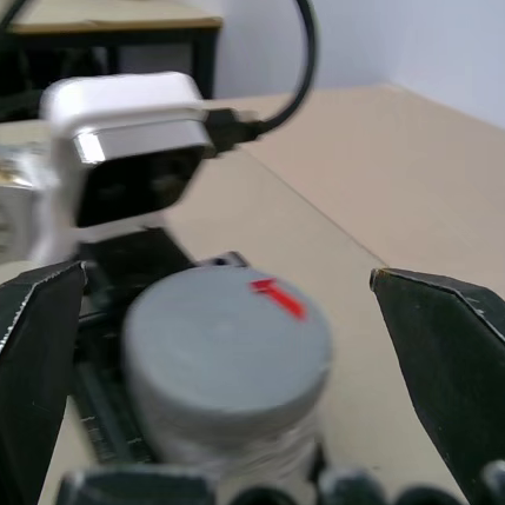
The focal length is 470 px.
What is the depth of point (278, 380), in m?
0.092
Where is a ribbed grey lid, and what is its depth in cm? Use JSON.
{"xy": [228, 364], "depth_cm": 9.5}
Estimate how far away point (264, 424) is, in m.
0.088
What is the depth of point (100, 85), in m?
0.134
